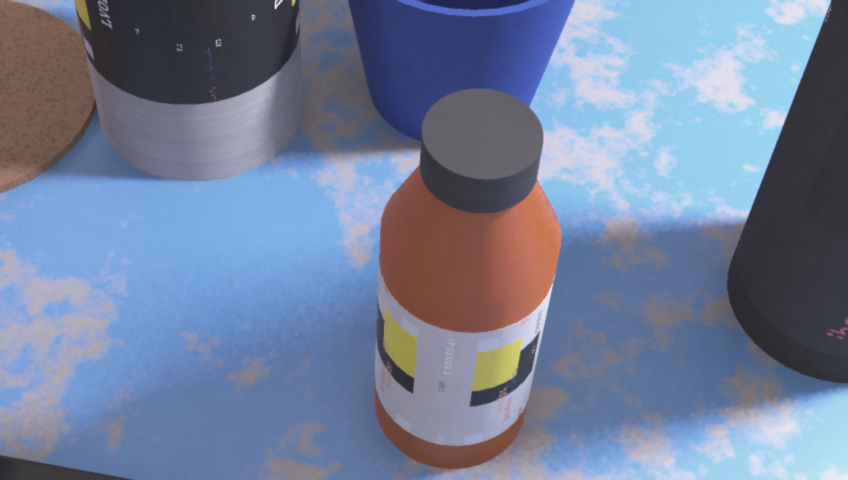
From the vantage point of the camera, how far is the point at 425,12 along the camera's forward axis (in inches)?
16.61

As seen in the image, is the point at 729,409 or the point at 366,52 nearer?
the point at 729,409

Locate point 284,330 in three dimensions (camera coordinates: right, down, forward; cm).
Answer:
(-4.6, 3.0, 43.7)

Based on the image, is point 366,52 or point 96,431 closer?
point 96,431

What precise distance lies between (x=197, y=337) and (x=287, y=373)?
0.108 feet

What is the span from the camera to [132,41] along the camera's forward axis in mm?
422

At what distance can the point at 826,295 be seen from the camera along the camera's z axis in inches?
15.89

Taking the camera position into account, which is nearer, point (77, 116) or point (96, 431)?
point (96, 431)

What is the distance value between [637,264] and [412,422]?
0.372ft

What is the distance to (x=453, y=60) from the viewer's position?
0.442m

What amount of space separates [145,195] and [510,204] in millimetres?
189

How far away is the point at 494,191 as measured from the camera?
1.040 ft

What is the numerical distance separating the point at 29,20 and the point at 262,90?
0.400 ft

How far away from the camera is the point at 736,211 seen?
47.7cm

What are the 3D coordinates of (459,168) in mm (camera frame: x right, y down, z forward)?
(8, -17, 315)

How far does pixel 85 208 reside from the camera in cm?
46.4

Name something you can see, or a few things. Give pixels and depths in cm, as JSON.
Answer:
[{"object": "bottle", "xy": [464, 283], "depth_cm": 33.5}]

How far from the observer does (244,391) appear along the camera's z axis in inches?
16.59
